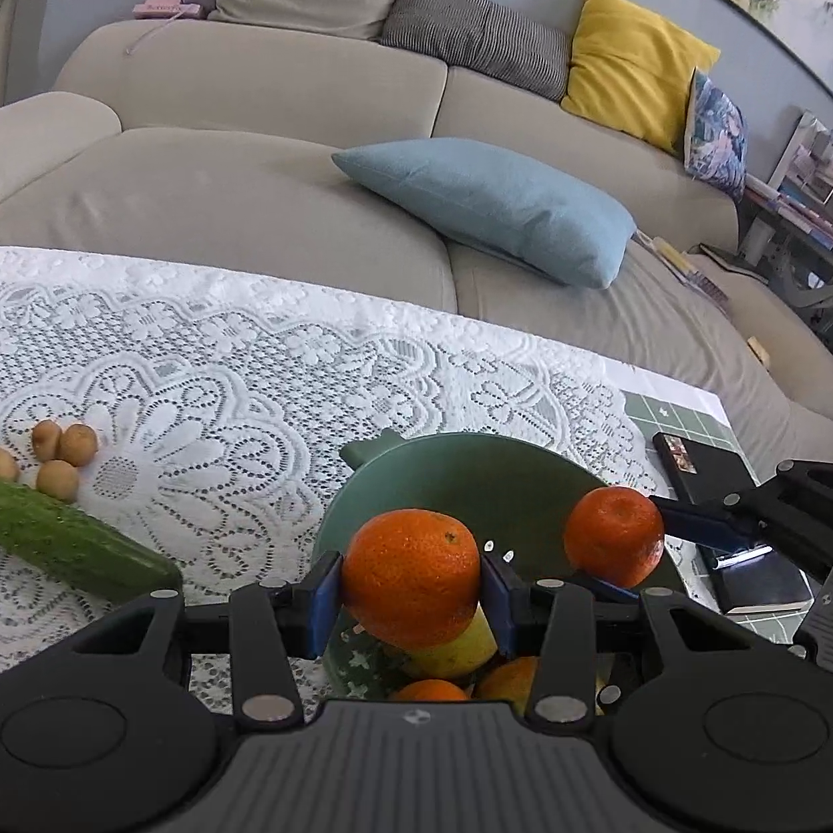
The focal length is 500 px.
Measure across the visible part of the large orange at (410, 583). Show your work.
Physical span: about 4.1 cm
Endpoints: (410, 509), (410, 650)
Apparent span = 650 - 509 = 141 px
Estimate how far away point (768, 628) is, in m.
0.338
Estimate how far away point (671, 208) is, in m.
1.149
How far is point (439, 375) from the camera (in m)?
0.444
